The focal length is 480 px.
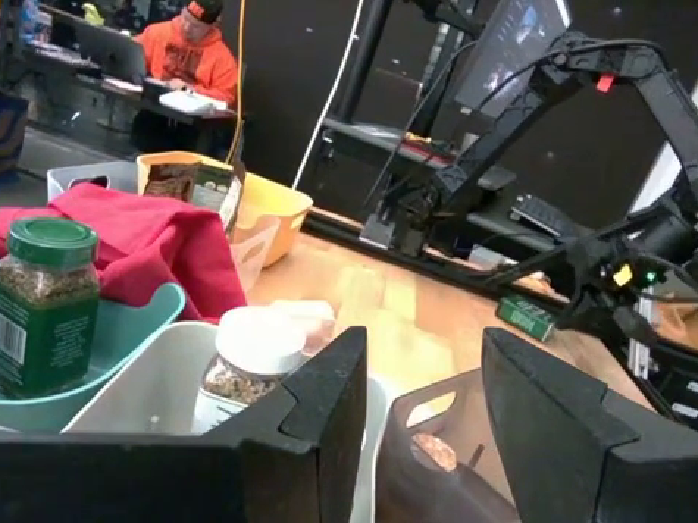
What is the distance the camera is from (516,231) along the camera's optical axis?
1124mm

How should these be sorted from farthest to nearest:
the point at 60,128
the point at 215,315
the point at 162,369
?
the point at 60,128
the point at 215,315
the point at 162,369

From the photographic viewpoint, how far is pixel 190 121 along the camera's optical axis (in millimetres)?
2186

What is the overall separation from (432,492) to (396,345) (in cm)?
28.7

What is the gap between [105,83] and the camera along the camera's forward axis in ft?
7.26

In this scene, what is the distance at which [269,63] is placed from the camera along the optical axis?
3.23m

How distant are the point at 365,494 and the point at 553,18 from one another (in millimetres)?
1257

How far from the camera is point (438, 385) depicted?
1.036 ft

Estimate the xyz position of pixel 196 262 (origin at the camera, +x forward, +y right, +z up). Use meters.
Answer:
(0.423, -0.134, -0.001)

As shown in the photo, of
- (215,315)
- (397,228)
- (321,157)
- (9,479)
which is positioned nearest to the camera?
(9,479)

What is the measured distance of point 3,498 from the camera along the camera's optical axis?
3.7 cm

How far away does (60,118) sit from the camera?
3.44 meters

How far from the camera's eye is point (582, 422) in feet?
0.20

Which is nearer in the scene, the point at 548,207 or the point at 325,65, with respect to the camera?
the point at 548,207

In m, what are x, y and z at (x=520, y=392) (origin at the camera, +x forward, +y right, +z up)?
(0.079, 0.029, -0.022)

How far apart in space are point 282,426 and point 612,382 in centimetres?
71.5

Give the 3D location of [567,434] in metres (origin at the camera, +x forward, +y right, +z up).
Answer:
(0.063, 0.030, -0.024)

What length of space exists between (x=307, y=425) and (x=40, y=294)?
276 mm

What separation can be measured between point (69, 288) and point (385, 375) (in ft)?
0.97

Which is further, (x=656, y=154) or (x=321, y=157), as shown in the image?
(x=656, y=154)

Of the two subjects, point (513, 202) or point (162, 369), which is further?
point (513, 202)

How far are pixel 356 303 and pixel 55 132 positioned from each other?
368.8 cm

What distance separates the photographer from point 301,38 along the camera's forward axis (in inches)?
124.10
